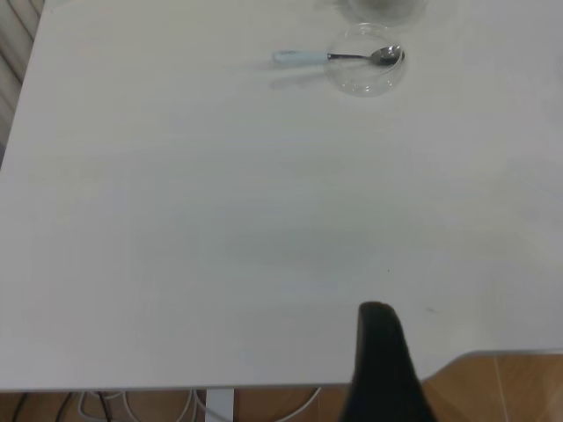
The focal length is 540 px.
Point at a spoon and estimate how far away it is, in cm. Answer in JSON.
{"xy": [385, 56], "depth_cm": 58.1}
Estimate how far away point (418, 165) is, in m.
0.524
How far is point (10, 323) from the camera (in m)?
0.474
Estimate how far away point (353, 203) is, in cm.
51.0
